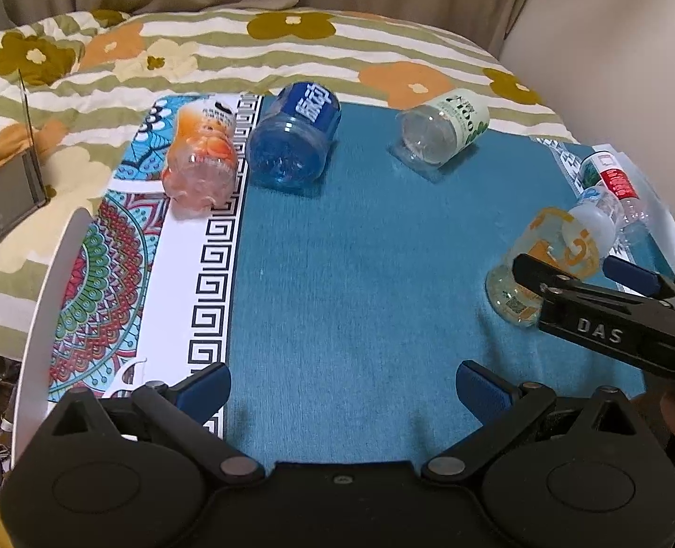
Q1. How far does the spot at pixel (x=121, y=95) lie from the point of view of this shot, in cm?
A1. It's 62.5 centimetres away.

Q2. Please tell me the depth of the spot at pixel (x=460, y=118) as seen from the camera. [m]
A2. About 0.299 metres.

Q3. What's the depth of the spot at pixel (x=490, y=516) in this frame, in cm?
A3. Around 4.4 centimetres.

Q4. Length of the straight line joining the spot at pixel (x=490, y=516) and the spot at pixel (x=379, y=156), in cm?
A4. About 33.1 centimetres.

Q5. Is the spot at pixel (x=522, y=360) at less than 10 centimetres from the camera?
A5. No.

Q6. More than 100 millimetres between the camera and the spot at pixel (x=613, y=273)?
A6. Yes.

